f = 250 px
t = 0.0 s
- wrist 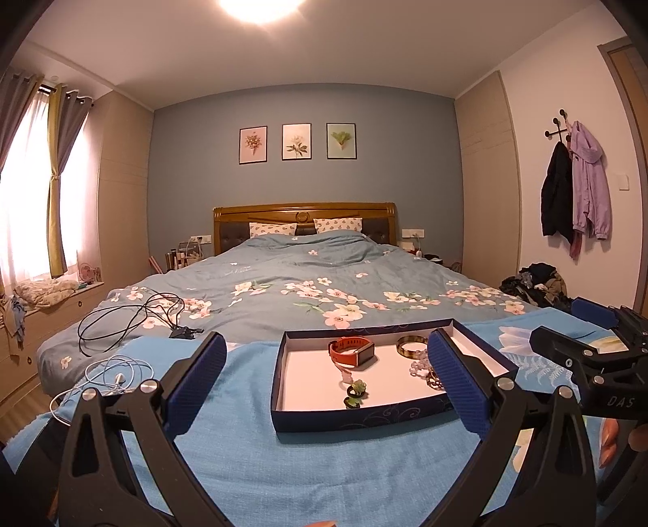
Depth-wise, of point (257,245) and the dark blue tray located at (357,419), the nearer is the dark blue tray located at (357,419).
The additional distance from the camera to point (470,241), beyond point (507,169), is 0.75 m.
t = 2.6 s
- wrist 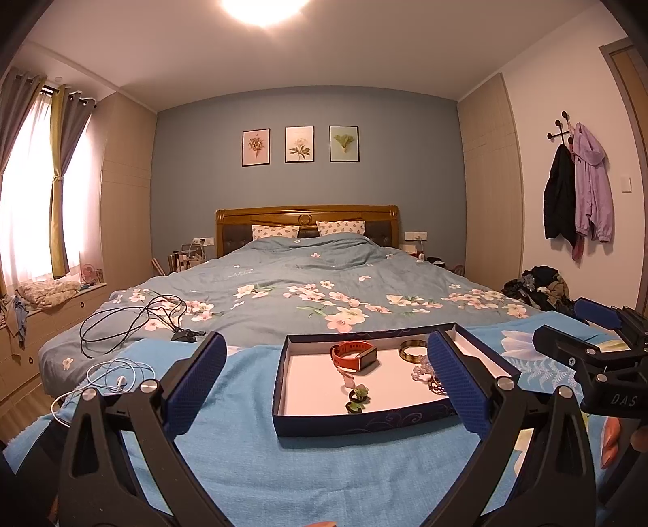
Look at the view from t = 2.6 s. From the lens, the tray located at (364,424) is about 0.21 m away.
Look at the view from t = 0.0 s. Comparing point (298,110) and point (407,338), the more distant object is point (298,110).
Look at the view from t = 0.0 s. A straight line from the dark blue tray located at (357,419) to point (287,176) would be 2.39 m long.
